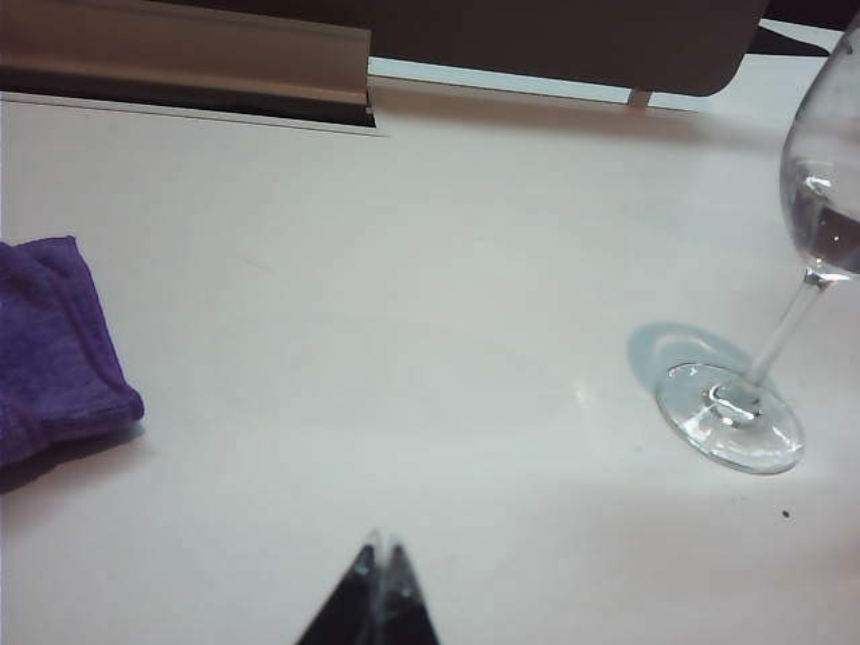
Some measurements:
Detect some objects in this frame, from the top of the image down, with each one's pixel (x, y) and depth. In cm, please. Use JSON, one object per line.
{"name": "brown metal panel", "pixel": [133, 50], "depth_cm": 53.6}
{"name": "purple cloth", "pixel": [62, 379], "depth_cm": 24.9}
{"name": "clear wine glass", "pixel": [733, 418], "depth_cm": 30.6}

